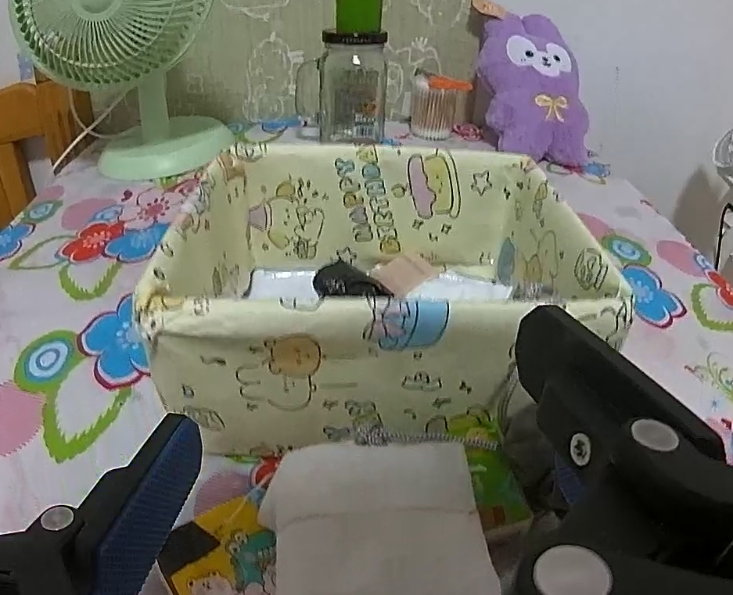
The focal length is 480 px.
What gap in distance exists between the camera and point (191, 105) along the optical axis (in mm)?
609

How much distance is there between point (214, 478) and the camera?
21.2cm

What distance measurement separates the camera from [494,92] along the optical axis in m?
0.547

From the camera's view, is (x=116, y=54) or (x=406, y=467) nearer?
(x=406, y=467)

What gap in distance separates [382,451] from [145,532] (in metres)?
0.100

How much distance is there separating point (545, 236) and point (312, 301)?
0.148 metres

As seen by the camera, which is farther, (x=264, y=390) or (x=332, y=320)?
(x=264, y=390)

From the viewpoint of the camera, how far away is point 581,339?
8.1 centimetres

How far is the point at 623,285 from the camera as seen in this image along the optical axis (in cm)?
17.7

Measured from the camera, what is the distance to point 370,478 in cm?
15.6

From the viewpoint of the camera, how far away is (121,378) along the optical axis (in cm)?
25.7

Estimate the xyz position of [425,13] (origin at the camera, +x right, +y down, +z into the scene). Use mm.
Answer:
(77, -379, 561)

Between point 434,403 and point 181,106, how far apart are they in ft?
1.950

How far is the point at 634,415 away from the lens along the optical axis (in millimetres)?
67

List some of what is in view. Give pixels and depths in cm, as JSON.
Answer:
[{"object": "green lid", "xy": [359, 12], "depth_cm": 44.5}, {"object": "green desk fan", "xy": [112, 15], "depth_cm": 33.2}, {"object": "colourful cartoon packet", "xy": [222, 585], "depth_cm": 14.9}, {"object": "purple plush toy", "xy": [536, 85], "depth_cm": 51.1}, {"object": "folded white cloth", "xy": [379, 555], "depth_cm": 13.2}, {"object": "cotton-swab tub", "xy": [438, 108], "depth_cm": 56.3}]

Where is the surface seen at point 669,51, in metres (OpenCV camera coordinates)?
(0.489, -0.397, 0.590)

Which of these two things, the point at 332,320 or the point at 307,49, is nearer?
the point at 332,320

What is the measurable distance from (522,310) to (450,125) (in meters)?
0.485
